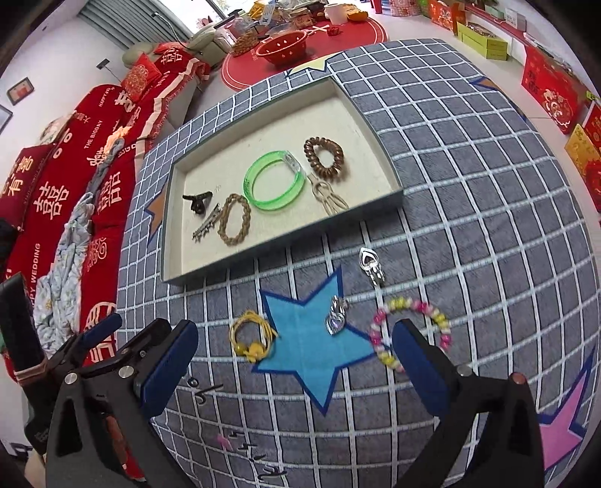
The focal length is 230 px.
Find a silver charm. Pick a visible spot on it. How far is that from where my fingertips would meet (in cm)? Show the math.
Where the fingertips would meet: pixel (296, 320), depth ~ 12.9 cm
Silver charm: pixel (368, 258), depth ~ 19.7 cm
Forward = object depth - fingertip depth = 19.7 - 12.9 = 6.8 cm
Right of the fingertips ~ 6.4 cm
Down from the fingertips ~ -3.5 cm
Total distance = sqrt(forward**2 + right**2 + down**2) = sqrt(6.8**2 + 6.4**2 + (-3.5)**2) = 10.0 cm
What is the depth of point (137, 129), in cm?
96.0
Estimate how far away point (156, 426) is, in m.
0.252
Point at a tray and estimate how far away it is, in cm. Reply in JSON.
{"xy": [318, 109], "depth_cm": 27.1}
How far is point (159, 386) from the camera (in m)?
0.066
